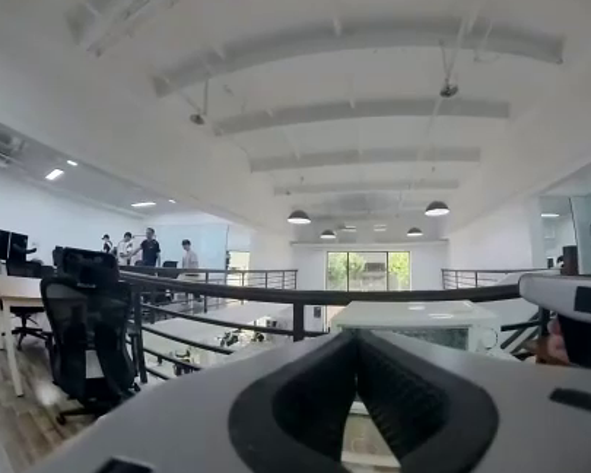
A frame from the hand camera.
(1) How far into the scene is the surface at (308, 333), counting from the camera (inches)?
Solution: ~45.3 inches
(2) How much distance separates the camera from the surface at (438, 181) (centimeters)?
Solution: ~485.3 centimeters
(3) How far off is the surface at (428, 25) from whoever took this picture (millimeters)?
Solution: ~1476 millimeters
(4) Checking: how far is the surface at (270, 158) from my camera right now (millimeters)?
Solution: ~5244 millimeters
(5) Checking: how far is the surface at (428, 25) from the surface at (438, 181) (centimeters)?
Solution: ~424.5 centimeters
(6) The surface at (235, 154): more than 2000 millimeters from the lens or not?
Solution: yep
